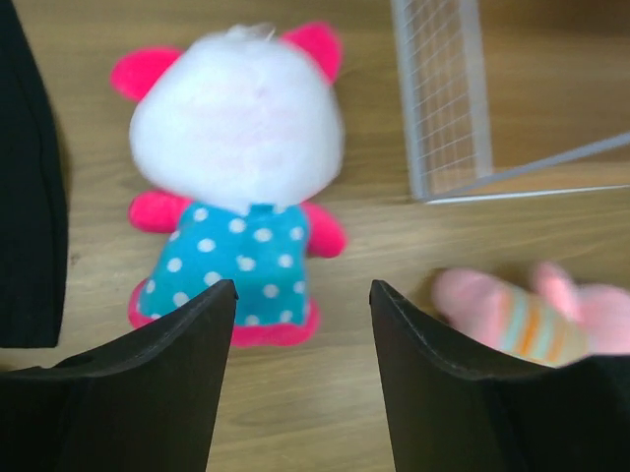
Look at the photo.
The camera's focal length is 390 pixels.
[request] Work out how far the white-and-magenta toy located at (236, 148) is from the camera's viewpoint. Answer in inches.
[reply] Approximately 7.8 inches
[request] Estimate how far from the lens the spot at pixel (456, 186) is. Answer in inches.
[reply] Approximately 11.6 inches
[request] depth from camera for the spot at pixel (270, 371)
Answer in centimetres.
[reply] Approximately 27.0 centimetres
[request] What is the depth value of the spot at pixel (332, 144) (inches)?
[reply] Approximately 8.7 inches
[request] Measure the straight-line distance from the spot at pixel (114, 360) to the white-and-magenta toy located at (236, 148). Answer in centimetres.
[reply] Approximately 14.2 centimetres
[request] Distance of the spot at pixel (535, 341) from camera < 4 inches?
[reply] No
